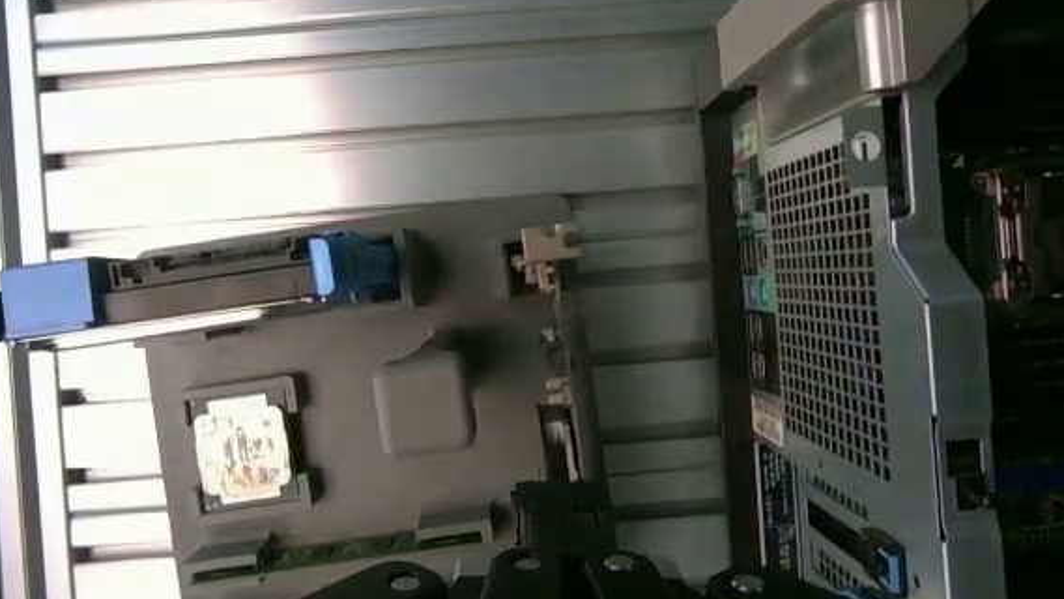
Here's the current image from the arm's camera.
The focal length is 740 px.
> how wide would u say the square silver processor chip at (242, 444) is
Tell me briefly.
Close to 4.5 cm.
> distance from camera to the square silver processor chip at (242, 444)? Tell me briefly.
Roughly 34.7 cm from the viewpoint.
